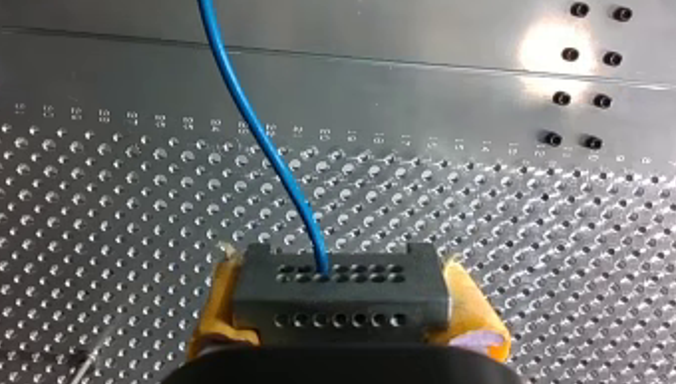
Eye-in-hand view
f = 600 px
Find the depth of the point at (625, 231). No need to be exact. Looks like 0.47 m.
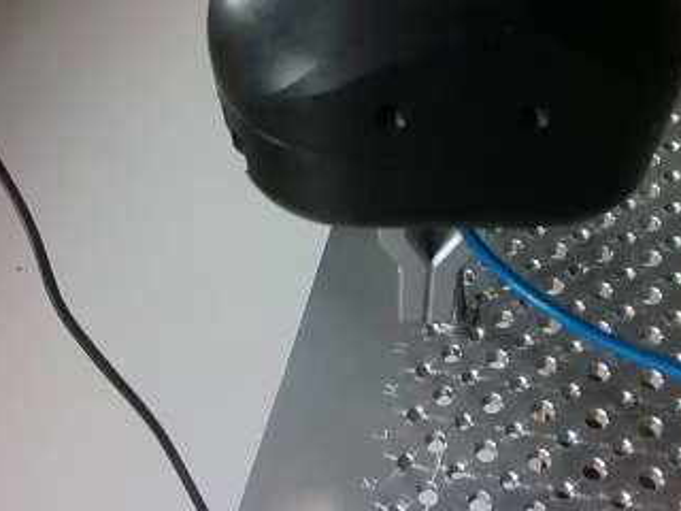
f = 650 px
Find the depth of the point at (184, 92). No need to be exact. Looks like 0.43 m.
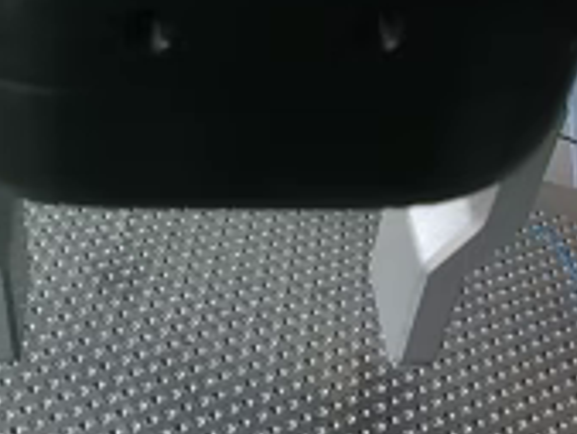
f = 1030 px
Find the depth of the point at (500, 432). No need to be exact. Looks like 0.74 m.
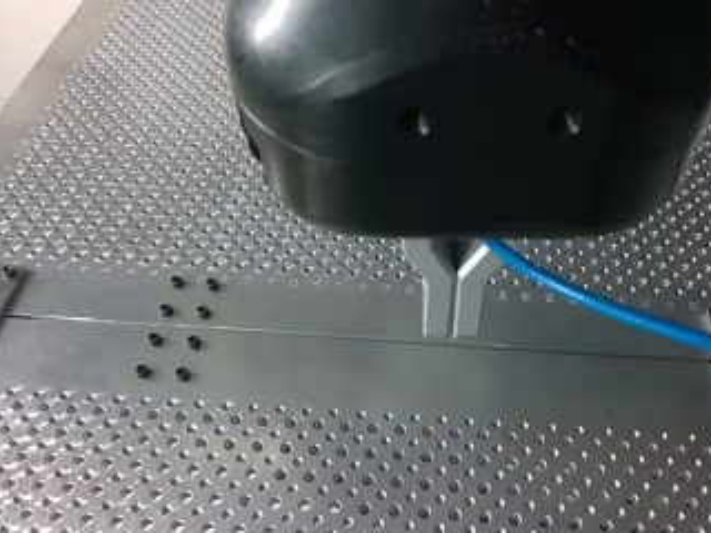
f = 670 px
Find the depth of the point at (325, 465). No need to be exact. Looks like 0.47 m.
